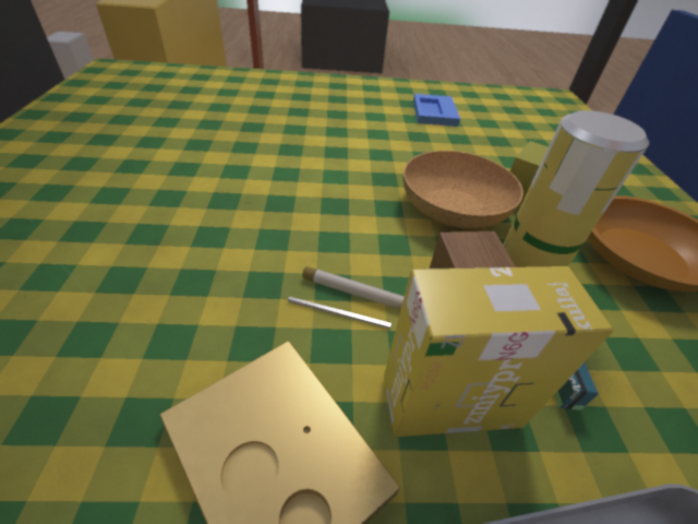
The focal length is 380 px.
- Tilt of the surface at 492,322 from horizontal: 0°
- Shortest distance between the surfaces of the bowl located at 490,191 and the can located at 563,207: 1.7cm
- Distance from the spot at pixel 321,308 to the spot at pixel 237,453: 11.4cm
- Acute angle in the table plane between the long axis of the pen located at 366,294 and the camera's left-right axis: 20°
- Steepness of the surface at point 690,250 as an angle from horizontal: 37°
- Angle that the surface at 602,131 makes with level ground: 1°
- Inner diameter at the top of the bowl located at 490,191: 11.4cm
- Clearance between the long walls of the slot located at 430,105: 2.9cm
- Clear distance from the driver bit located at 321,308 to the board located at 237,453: 3.9cm
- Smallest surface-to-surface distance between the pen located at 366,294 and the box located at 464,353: 4.9cm
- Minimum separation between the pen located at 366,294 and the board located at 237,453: 6.3cm
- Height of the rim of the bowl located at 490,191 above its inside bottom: 3.2cm
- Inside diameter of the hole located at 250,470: 2.9cm
